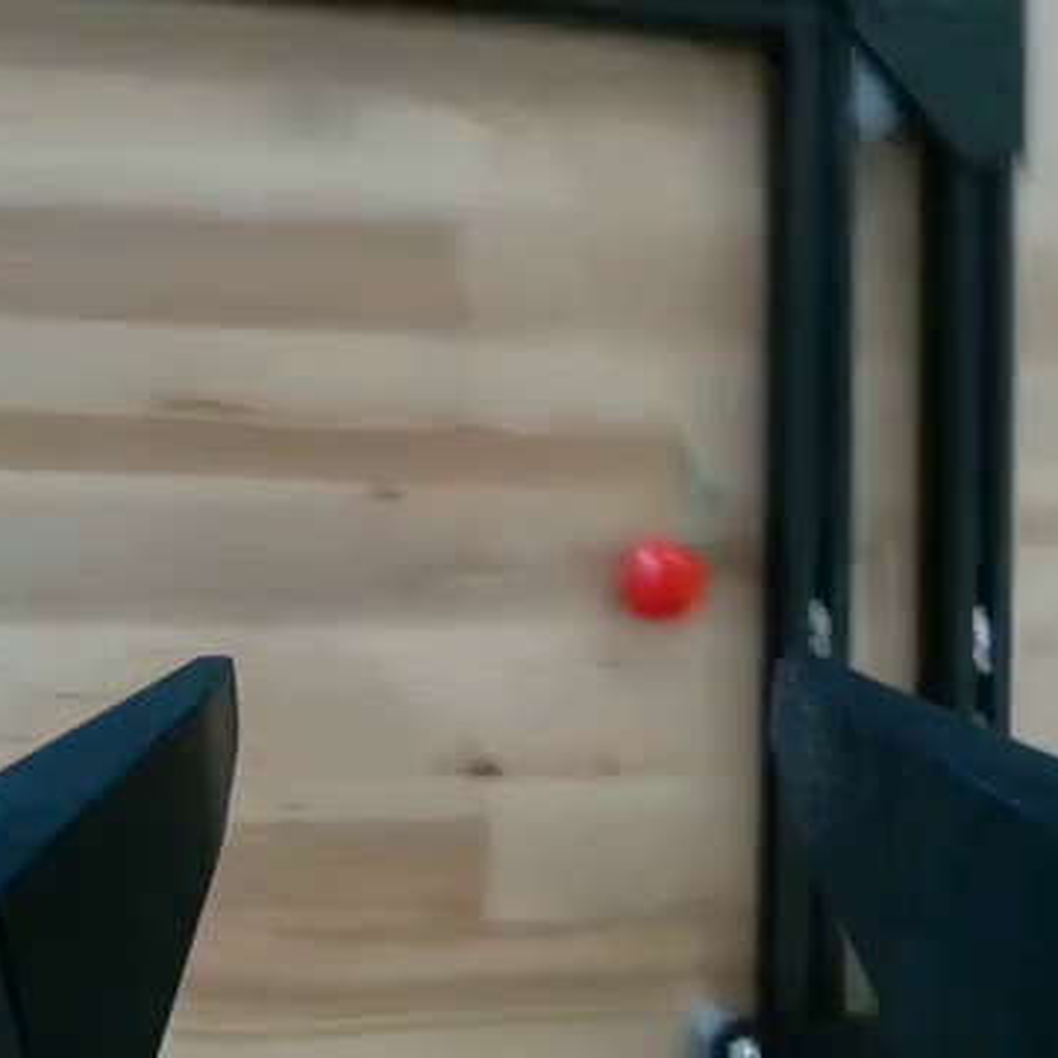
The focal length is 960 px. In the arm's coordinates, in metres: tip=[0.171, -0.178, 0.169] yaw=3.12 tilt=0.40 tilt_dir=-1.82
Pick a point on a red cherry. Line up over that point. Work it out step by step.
Red cherry: at (659, 568)
Going straight down, the gripper lands at: (395, 607)
Gap right in the image ≈ 0.082 m
Gap up in the image ≈ 0.014 m
Image right, in the arm's axes = (cos(yaw), sin(yaw)) = (cos(3.12), sin(3.12)) = (-1.000, 0.022)
Image up, in the arm's axes = (-sin(yaw), cos(yaw)) = (-0.022, -1.000)
Move = gap right * image right + gap up * image up = 0.082 * (-1.000, 0.022) + 0.014 * (-0.022, -1.000) = (-0.082, -0.012) m
New position = tip + move = (0.171, -0.178) + (-0.082, -0.012) = (0.089, -0.190) m
Length of the move = sqrt((-0.082)^2 + (-0.012)^2) = 0.083 m
Already lined up (within 0.02 m)? 0.083 >= 0.02, so no
